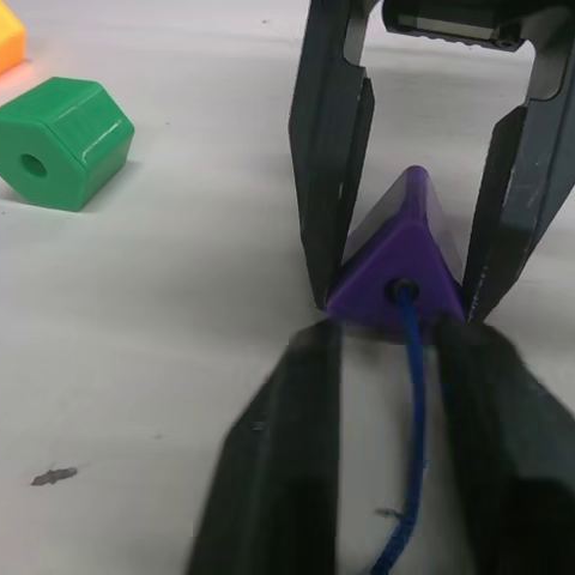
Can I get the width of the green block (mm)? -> 40
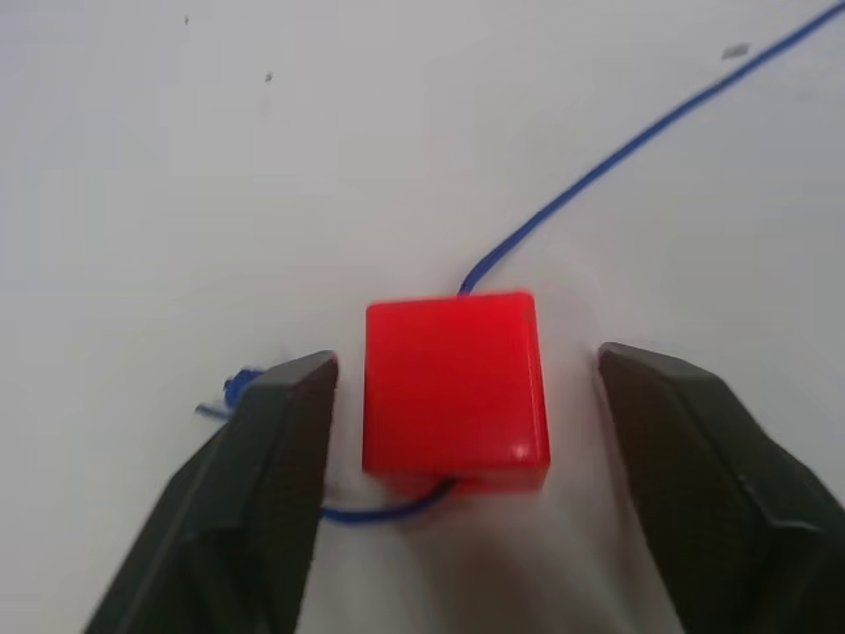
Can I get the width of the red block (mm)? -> 31
